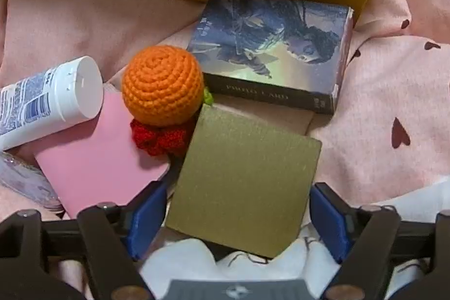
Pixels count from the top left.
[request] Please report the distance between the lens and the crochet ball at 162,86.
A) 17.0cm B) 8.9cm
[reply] A
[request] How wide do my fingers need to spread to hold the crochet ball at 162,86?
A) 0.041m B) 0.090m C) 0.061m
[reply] A
